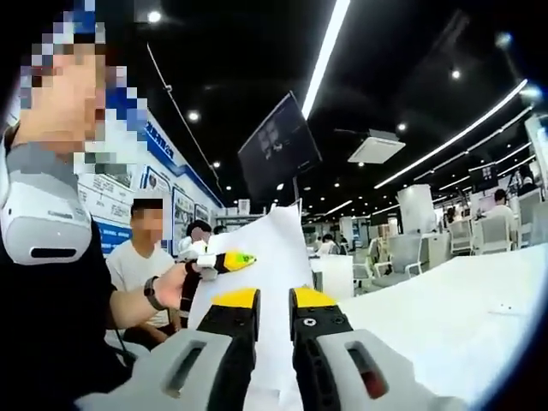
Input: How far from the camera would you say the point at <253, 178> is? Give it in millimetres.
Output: 1070 millimetres from the camera.
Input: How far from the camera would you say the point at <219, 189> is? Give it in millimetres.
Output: 5086 millimetres from the camera.
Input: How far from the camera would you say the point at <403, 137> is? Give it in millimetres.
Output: 2751 millimetres from the camera.
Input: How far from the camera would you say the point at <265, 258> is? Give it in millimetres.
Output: 281 millimetres from the camera.
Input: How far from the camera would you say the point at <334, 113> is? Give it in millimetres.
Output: 2412 millimetres from the camera.
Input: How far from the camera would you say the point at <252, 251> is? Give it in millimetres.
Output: 297 millimetres from the camera.
